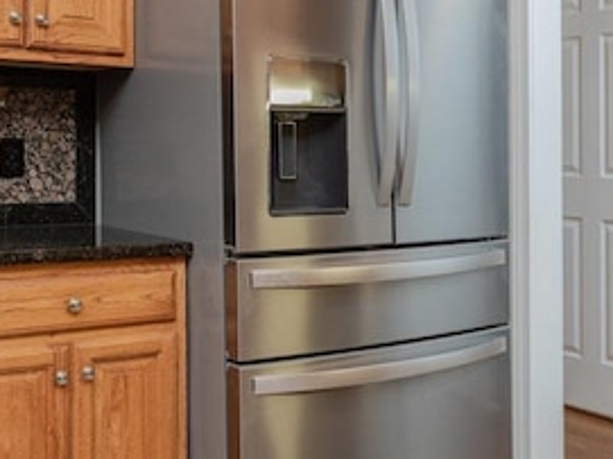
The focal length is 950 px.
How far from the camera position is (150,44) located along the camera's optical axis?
2652 millimetres

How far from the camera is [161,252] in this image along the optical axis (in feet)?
8.21

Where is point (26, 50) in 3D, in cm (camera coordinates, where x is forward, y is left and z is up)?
(256, 75, 48)

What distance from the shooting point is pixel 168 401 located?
8.34ft

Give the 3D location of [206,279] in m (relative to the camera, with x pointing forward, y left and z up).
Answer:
(2.48, 0.25, -0.12)

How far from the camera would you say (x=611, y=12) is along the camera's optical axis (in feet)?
13.0

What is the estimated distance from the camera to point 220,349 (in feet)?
8.00

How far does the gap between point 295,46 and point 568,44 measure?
7.19 feet

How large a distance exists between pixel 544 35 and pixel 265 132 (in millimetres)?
1005

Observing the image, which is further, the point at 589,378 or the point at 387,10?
the point at 589,378

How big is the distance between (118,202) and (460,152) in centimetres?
103

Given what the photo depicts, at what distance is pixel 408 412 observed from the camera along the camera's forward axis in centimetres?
263

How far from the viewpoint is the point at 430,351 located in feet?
8.75

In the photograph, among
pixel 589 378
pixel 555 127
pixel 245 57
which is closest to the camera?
pixel 245 57

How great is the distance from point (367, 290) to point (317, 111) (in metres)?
0.49

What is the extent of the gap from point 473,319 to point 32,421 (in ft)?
4.01

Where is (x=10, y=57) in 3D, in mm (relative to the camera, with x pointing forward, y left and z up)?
(2547, 781, 457)

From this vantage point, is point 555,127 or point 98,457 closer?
point 98,457

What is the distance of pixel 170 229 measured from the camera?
263cm

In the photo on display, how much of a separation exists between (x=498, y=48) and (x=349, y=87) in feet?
1.87

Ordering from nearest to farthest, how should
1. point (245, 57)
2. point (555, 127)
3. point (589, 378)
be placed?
point (245, 57)
point (555, 127)
point (589, 378)

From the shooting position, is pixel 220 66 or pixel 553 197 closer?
pixel 220 66

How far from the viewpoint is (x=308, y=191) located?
2485 mm
